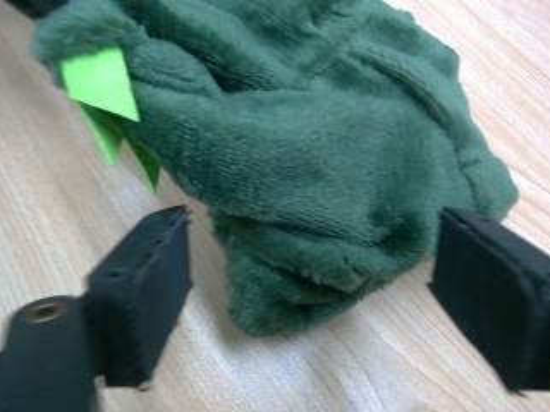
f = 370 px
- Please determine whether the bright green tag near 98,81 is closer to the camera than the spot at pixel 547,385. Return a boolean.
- False
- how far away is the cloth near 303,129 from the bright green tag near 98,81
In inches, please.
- Roughly 2 inches.
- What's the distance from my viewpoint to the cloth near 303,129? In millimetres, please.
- Its depth is about 88 millimetres.
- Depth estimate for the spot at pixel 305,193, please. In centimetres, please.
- Looks like 10 centimetres.
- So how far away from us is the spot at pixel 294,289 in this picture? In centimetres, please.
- 10 centimetres from the camera.
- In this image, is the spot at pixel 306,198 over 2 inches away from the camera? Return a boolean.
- True
